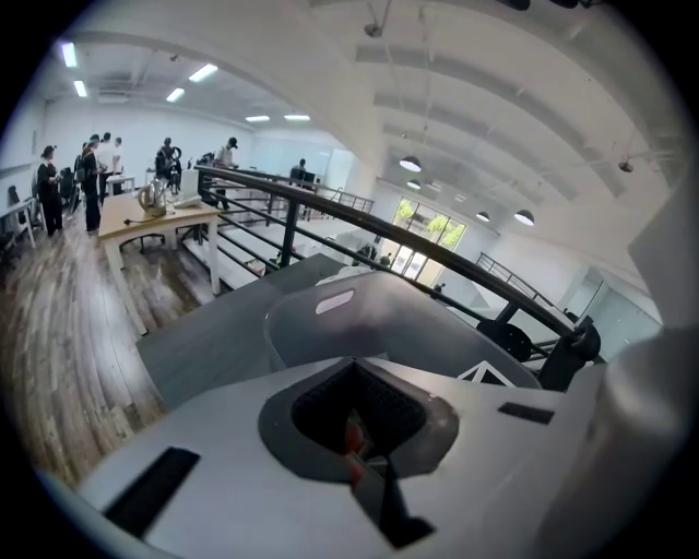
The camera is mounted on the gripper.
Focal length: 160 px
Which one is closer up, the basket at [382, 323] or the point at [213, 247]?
basket at [382, 323]
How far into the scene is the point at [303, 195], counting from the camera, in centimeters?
86.8
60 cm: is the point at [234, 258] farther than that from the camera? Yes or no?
yes
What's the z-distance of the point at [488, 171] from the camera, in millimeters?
3450
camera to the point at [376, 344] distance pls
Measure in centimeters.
31.9
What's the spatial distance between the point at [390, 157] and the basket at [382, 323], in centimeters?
665.7
